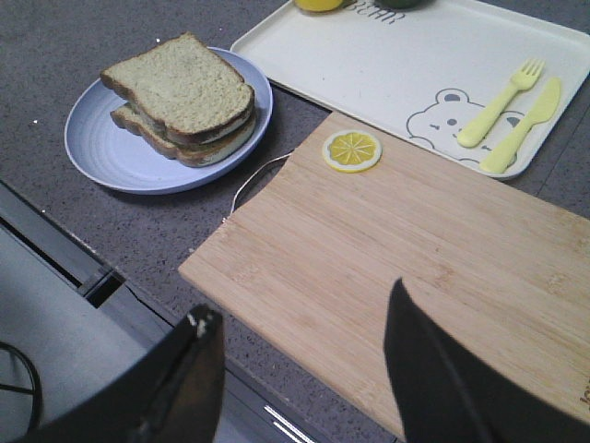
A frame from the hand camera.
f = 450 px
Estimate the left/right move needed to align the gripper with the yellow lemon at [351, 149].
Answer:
Right 5.3 centimetres.
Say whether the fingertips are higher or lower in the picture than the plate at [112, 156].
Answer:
Lower.
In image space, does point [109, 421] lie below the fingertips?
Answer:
Yes.
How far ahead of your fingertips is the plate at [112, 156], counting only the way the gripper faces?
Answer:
38.8 centimetres.
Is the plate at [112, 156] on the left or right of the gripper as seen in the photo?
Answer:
Left.
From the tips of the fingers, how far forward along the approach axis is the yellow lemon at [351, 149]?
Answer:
34.3 centimetres.
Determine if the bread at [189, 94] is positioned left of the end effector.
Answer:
Yes.
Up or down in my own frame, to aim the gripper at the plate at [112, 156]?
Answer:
Down.
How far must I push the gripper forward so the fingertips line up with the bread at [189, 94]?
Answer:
37.8 centimetres.
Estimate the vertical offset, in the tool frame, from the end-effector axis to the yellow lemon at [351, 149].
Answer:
Down 3.0 centimetres.
